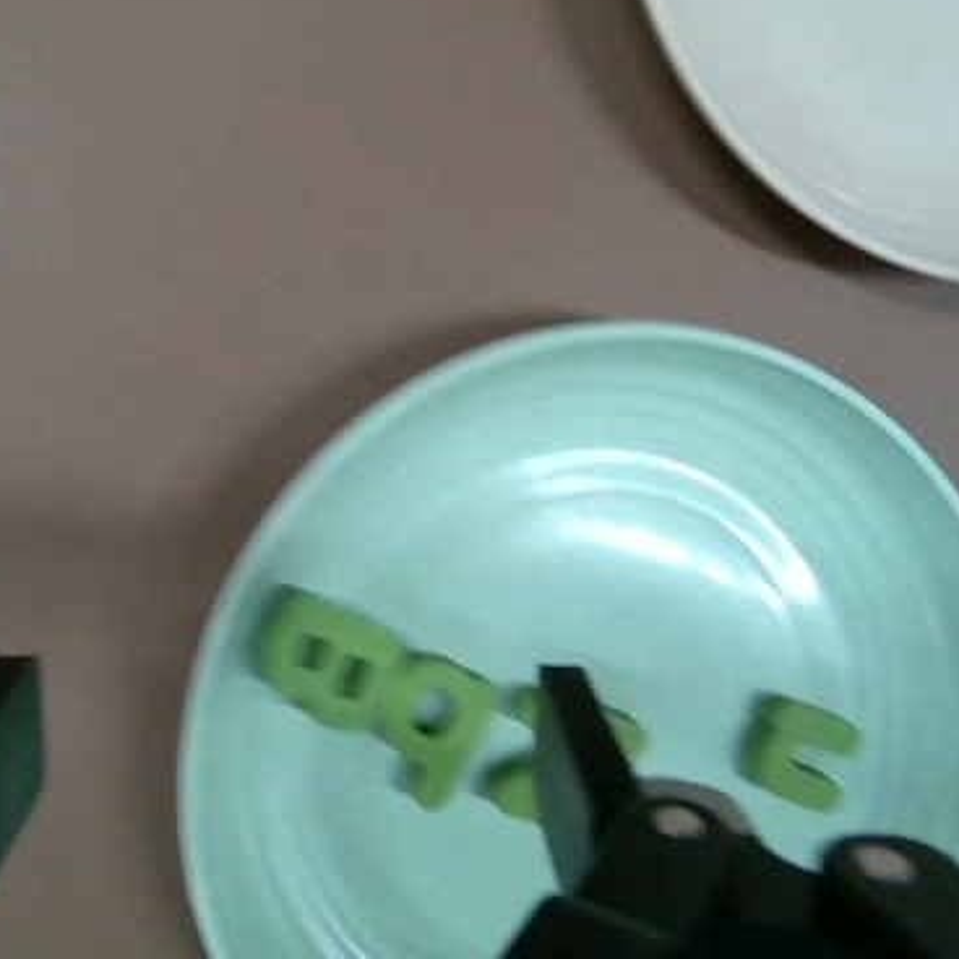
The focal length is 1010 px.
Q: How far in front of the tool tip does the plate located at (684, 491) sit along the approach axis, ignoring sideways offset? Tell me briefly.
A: Roughly 8.4cm.
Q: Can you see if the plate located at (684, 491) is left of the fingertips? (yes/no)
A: No.
